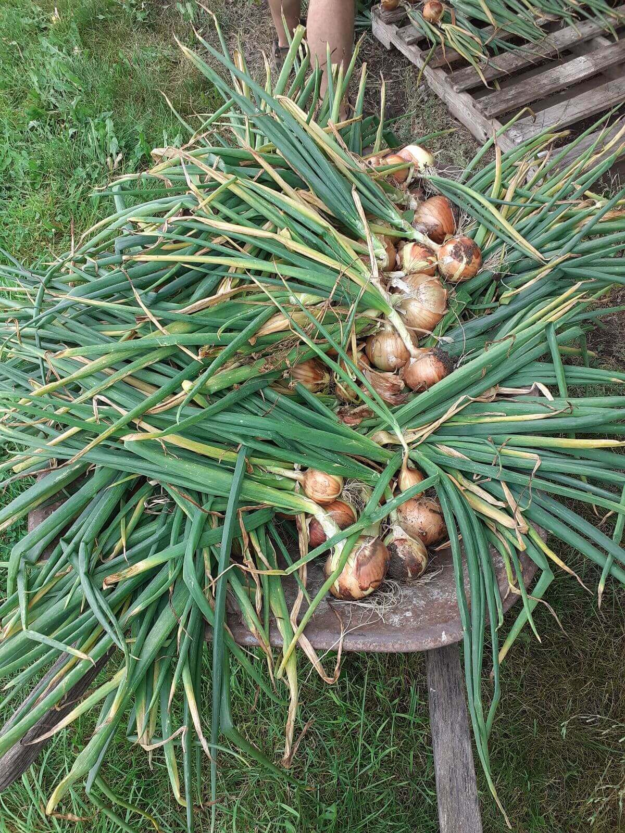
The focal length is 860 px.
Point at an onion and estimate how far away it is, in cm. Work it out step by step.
Position in the image: (359, 569)
Opposite edges: (334, 595), (383, 545)
Size in the image = √((383 − 334)² + (595 − 545)²) = 70 px
True size ≈ 9.0 cm
Depth = focal length × true size ÷ size in the image = 860 × 9.0 ÷ 70 = 110.6 cm
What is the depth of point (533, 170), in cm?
137.9
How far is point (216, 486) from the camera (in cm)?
107.7
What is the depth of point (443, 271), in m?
1.225
